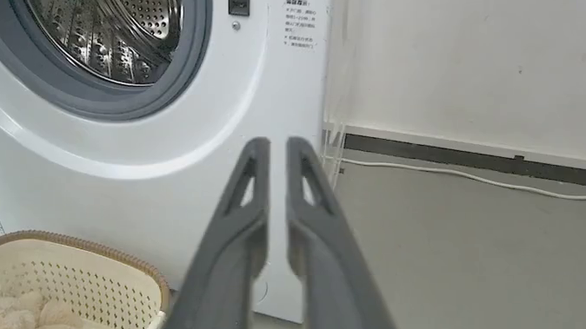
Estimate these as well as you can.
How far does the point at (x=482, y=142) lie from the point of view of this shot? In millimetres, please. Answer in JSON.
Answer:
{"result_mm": 996}
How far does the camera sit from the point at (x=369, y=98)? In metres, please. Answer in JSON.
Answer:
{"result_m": 1.002}
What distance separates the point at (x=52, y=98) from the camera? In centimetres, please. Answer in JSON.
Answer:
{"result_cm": 54.9}
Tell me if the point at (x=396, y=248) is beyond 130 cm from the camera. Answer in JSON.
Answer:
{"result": false}
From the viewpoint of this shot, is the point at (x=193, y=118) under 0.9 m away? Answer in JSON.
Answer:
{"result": true}
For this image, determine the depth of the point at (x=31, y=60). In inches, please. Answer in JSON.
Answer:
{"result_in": 21.3}
